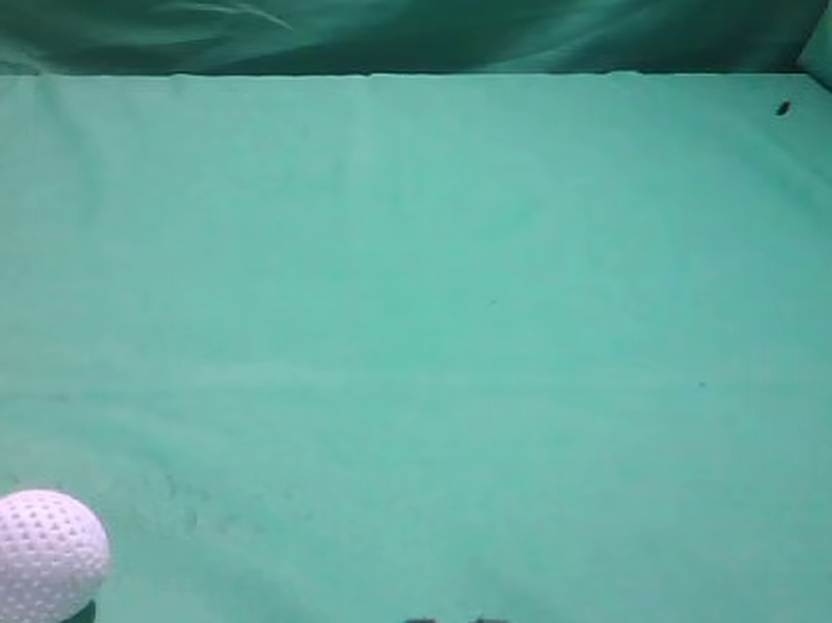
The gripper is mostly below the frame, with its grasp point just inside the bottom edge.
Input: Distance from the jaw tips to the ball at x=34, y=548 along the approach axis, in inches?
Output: Roughly 5.0 in ahead of the tips.
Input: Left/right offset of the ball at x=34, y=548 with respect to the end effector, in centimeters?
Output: For the ball at x=34, y=548: 10.7 cm left.
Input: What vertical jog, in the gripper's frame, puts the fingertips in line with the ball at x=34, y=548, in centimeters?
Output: It's 6.9 cm down.
